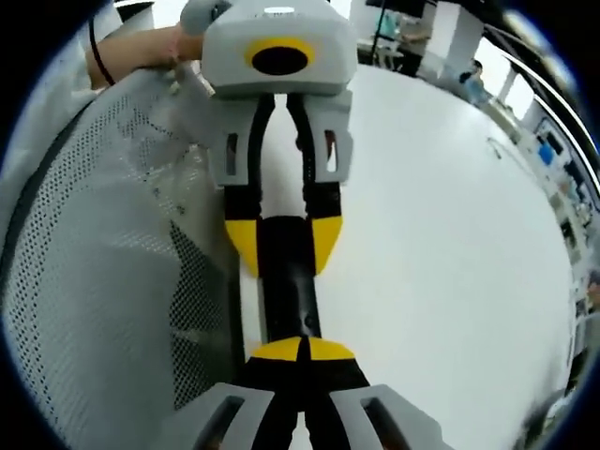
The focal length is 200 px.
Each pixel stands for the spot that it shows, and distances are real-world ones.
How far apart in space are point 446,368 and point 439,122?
18.57 inches

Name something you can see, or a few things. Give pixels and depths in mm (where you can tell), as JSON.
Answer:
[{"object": "remote", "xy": [286, 281], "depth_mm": 138}, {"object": "mesh basket", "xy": [103, 281]}]

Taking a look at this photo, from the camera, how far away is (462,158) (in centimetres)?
25.5

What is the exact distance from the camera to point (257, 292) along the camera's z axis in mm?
150

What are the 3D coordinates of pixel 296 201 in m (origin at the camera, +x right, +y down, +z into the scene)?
(-0.004, -0.039, 0.187)

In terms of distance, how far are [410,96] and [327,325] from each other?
0.572 meters

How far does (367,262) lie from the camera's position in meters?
0.165

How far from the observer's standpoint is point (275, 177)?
0.198 m

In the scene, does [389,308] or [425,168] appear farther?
[425,168]

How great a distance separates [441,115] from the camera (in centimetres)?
33.5

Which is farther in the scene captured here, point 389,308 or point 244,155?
point 389,308

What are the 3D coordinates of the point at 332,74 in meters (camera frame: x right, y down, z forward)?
(0.015, -0.079, 0.069)

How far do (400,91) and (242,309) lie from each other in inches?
23.63

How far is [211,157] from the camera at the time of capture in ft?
0.343

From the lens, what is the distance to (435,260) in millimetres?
168

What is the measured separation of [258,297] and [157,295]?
3.25 inches

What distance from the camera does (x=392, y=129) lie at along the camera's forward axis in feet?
0.856

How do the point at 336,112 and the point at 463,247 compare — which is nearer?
the point at 336,112
